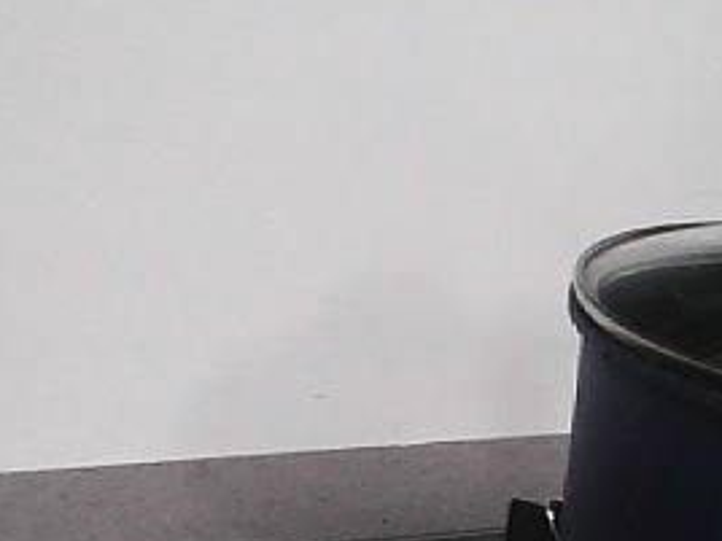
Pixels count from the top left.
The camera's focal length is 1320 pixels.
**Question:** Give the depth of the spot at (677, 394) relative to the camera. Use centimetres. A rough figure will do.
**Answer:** The spot at (677, 394) sits about 31 centimetres away.

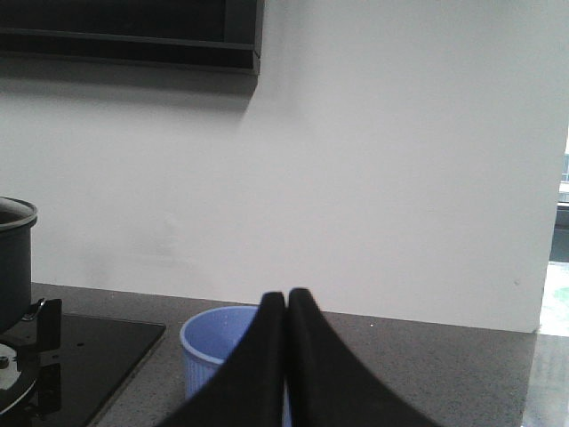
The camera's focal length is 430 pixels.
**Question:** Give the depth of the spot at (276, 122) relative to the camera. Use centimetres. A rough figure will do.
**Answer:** The spot at (276, 122) sits about 58 centimetres away.

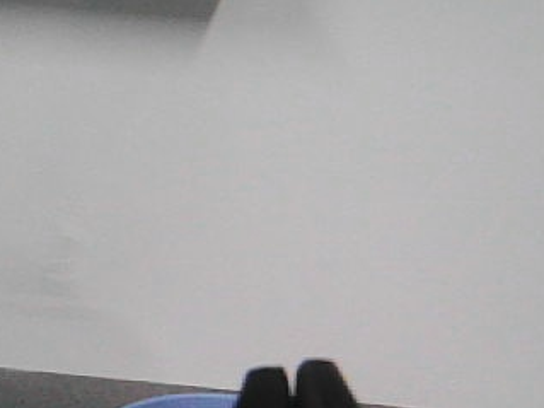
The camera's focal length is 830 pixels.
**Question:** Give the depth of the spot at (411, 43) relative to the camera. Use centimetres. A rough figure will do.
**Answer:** The spot at (411, 43) sits about 57 centimetres away.

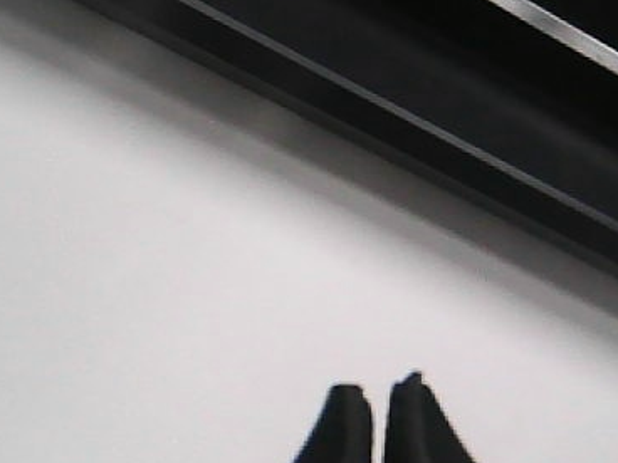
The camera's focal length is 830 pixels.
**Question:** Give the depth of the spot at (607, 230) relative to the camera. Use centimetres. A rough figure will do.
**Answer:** The spot at (607, 230) sits about 57 centimetres away.

